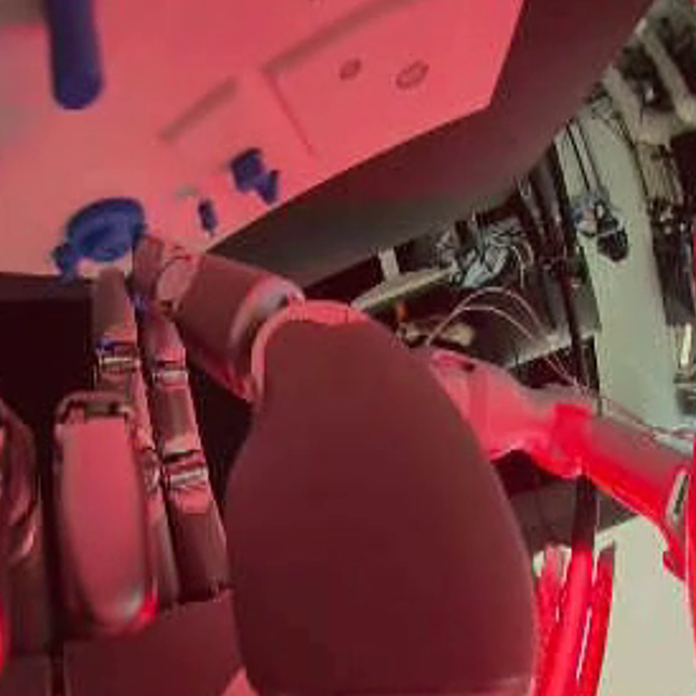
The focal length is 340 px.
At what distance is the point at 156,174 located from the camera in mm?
189

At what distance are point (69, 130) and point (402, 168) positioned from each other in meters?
0.315

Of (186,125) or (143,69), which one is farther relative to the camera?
(186,125)

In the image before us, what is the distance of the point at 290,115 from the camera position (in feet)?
0.661

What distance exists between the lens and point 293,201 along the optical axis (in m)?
0.333

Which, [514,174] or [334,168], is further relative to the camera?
[514,174]

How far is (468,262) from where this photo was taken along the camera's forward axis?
142.8cm

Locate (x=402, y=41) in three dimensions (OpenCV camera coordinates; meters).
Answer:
(0.041, -0.140, 0.177)

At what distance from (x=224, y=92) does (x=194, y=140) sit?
37mm

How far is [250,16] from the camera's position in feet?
0.409

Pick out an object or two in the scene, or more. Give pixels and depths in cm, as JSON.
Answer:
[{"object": "gear", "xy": [100, 234], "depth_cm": 18.8}]

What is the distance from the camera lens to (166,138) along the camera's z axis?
16.6cm

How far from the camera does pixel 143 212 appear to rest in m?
0.215

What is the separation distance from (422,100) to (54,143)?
247 millimetres

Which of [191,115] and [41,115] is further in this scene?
[191,115]

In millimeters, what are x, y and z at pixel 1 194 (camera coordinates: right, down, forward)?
(-179, -77, 114)

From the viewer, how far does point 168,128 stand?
16.0 centimetres

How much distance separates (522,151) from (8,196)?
0.553 m
